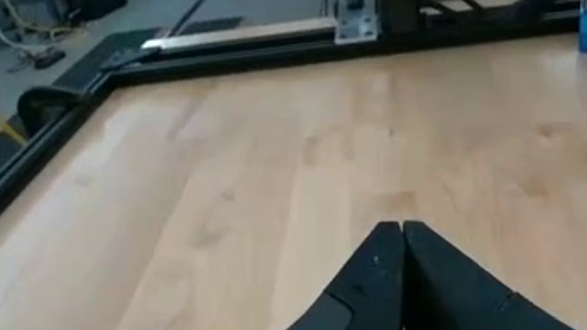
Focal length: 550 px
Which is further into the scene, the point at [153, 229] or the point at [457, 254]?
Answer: The point at [153, 229] is deeper.
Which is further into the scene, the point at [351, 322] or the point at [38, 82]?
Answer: The point at [38, 82] is deeper.
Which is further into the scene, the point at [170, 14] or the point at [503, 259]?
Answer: The point at [170, 14] is deeper.
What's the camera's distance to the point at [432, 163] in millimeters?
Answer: That's 429 millimetres.
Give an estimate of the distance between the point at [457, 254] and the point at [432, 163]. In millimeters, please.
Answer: It comes to 351 millimetres.
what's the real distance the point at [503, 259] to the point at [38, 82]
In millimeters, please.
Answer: Roughly 3638 millimetres in a straight line.
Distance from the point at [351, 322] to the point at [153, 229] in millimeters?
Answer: They're about 380 millimetres apart.
